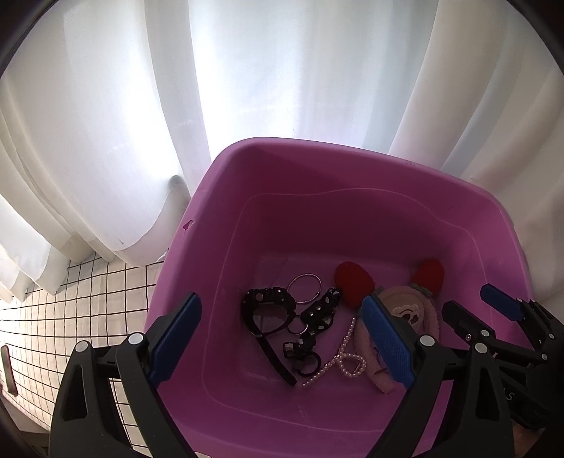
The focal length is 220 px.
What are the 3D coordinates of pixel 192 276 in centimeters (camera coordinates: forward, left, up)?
(13.7, 6.1, -2.7)

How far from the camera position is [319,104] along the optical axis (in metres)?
0.203

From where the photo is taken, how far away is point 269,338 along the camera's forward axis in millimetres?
258

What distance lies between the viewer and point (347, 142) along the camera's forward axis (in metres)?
0.239

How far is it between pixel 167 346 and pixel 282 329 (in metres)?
0.214

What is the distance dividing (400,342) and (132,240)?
0.322 metres

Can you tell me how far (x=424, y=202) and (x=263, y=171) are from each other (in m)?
0.186

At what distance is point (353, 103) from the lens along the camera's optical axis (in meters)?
0.193

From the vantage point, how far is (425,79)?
0.455 feet

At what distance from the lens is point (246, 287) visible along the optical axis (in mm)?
265

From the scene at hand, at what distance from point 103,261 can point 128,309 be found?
0.126 meters

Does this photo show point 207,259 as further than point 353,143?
No

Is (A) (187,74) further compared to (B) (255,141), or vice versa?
(B) (255,141)

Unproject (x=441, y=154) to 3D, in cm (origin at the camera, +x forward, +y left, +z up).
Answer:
(20.0, -19.7, 10.1)

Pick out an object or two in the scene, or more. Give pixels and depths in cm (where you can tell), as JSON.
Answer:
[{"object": "black patterned strap", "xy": [321, 310], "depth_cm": 26.6}, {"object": "pearl necklace", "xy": [344, 359]}, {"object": "thin silver ring bangle", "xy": [305, 287]}, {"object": "purple plastic tub", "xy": [353, 183], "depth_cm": 21.2}, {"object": "black grid", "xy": [71, 299]}, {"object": "black watch", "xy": [270, 308], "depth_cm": 27.5}]

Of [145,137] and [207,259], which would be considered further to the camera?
[145,137]

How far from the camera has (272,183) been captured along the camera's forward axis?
0.223 metres

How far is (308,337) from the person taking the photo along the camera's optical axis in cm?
24.6
